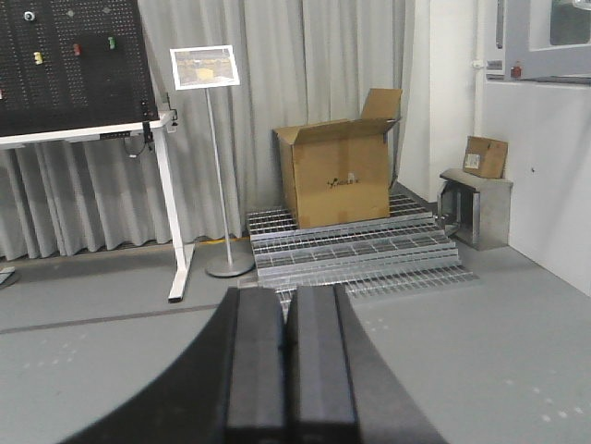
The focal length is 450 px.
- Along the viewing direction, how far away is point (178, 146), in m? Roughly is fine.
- 2.7 meters
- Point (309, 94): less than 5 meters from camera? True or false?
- True
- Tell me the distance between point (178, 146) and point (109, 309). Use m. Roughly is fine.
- 1.0 meters
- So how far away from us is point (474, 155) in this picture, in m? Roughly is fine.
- 2.5 meters
